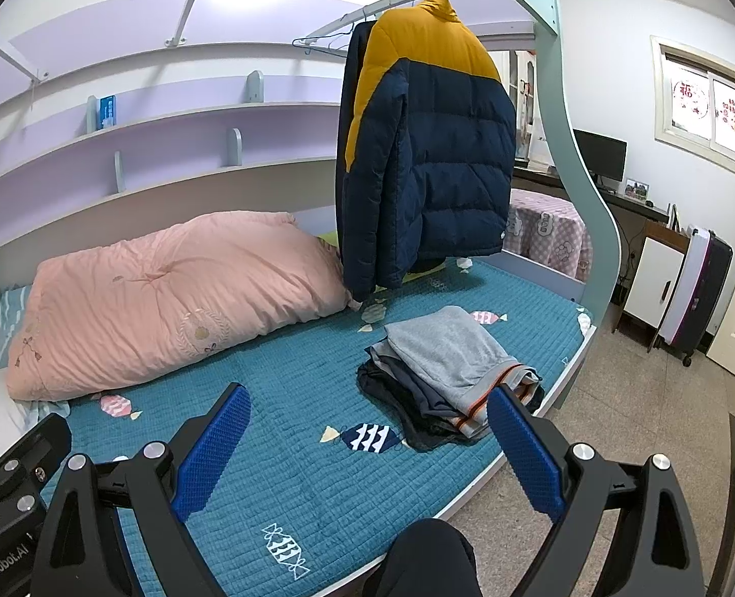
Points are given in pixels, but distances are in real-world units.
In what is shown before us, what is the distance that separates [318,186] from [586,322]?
1212mm

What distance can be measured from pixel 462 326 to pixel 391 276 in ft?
0.662

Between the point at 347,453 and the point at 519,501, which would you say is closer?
the point at 347,453

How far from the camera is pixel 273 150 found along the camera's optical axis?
1.162 metres

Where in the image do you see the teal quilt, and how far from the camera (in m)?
[285,392], 0.603 m

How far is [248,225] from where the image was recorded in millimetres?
872

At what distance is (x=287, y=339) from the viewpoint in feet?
2.516

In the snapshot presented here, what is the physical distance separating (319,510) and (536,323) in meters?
0.731

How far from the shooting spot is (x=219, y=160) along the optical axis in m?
1.052

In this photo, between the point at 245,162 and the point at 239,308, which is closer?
the point at 239,308

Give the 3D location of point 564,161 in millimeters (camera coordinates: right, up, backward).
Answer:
(573, 398, -699)

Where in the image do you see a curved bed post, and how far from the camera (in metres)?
[575,174], 0.690 metres

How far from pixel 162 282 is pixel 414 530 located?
2.637ft

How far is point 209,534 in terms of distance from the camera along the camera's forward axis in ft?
1.040

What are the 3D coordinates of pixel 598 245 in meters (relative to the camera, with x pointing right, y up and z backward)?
(0.676, 0.159, -0.714)

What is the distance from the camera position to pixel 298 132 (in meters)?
1.176

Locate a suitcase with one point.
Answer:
(697, 290)

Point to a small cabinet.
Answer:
[651,285]

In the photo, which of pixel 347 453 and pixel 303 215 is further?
pixel 303 215

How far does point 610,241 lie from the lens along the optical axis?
675 mm

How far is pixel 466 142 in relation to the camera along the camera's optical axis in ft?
2.430
